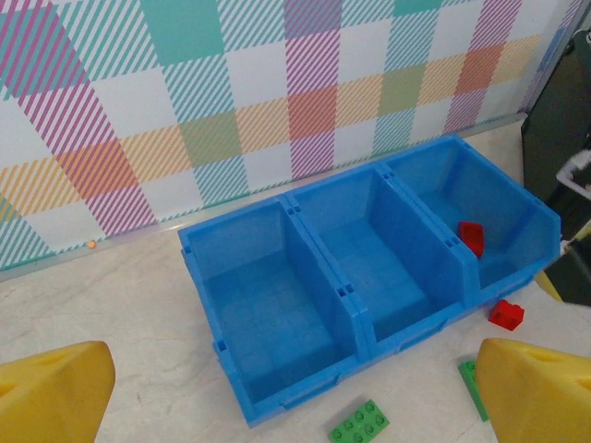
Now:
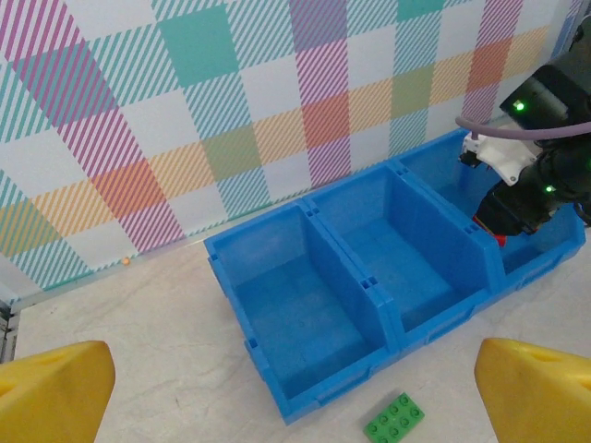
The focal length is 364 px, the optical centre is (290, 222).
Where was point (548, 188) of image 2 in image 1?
moved
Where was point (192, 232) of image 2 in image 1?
[164, 217]
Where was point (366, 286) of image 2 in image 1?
[342, 294]
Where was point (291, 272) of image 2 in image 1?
[265, 268]
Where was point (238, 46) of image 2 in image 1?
[225, 27]
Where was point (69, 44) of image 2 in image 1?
[34, 7]
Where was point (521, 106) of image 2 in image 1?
moved
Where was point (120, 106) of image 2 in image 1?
[91, 81]
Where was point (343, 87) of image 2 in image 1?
[332, 79]
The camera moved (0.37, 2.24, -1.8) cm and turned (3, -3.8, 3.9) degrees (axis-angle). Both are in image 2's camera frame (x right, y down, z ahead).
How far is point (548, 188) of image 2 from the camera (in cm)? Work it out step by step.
In image 1: it moved, so can't triangulate
Depth by eye ≈ 37.1 cm
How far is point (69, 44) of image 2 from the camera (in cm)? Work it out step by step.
In image 1: (34, 7)
Lens distortion: small
With the camera's turn undone = (34, 7) rotated by (-3, 3.8, -3.9) degrees = (62, 56)
Shift in y = 56 - 44 = 12 px
Pixels from centre = 56 - 222 = -166 px
Depth = (focal length * move down - pixels from centre * move ahead) / shift = (364 * 2.24 - (-166) * (-1.8)) / 12 = (815.36 - 298.8) / 12 = 516.56 / 12 = 43.0 cm
